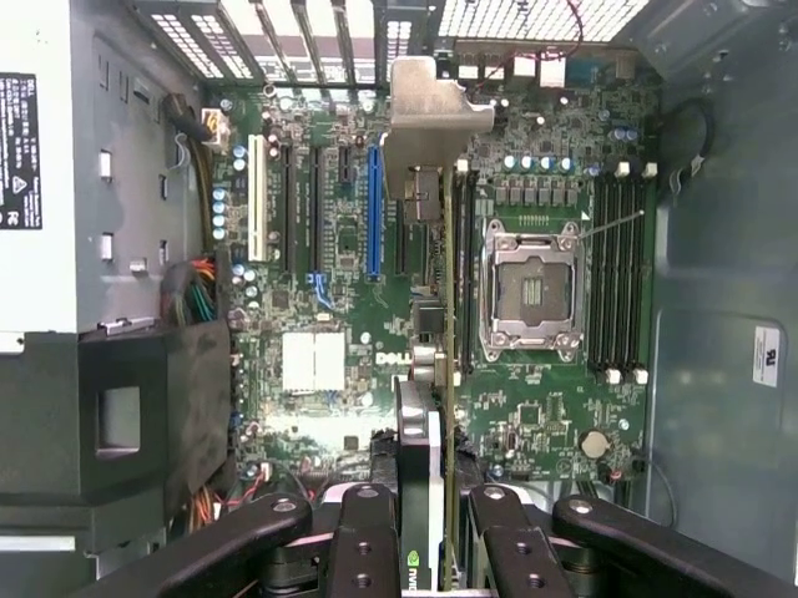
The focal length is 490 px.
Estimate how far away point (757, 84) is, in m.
0.259
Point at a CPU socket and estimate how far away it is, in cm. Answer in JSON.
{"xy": [530, 273], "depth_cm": 35.7}
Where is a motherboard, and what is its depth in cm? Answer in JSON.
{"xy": [333, 262], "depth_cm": 35.4}
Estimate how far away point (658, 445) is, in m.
0.353
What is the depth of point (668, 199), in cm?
34.6
